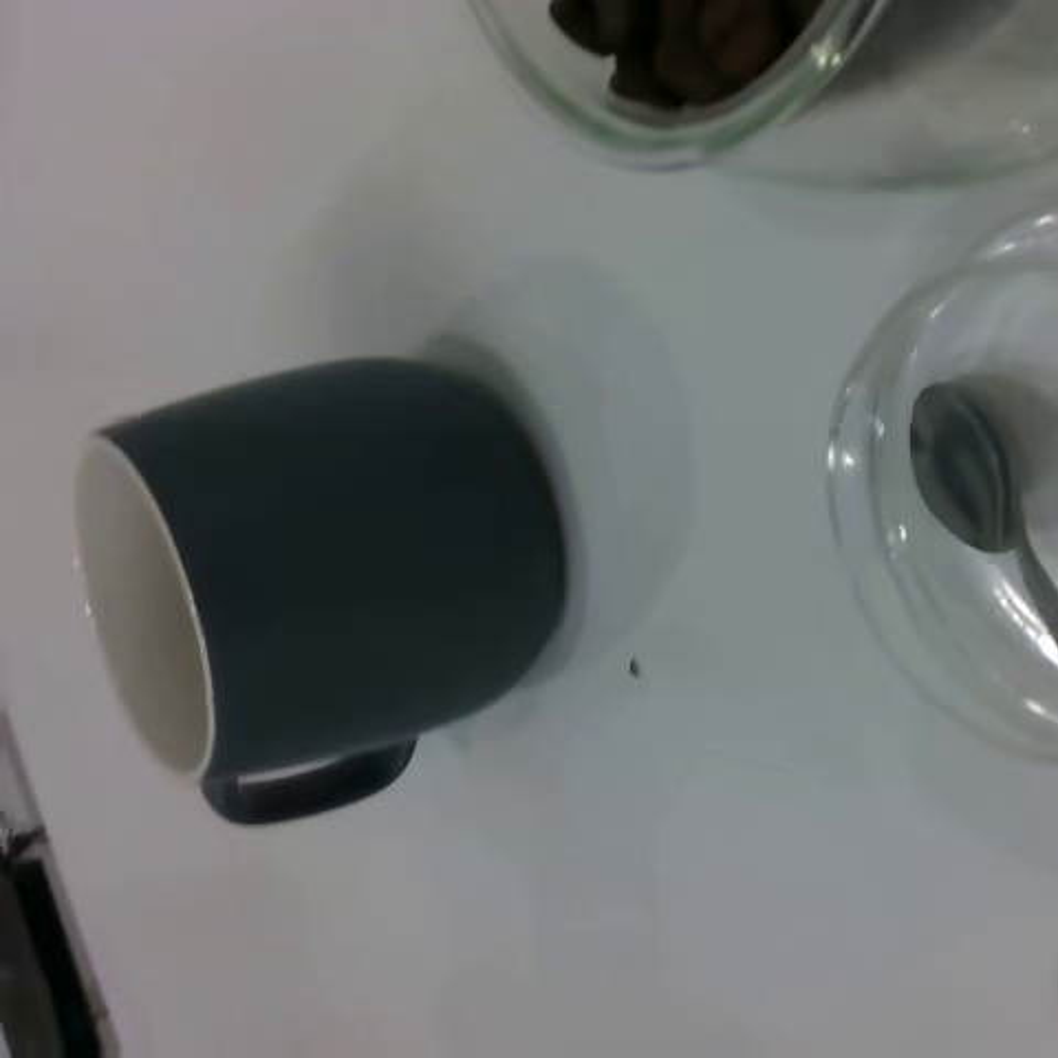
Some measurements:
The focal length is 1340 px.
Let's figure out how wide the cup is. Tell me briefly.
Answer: 111 millimetres or so.
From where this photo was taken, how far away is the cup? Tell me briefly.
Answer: 276 millimetres.
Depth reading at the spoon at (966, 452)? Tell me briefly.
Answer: I'd say 217 millimetres.
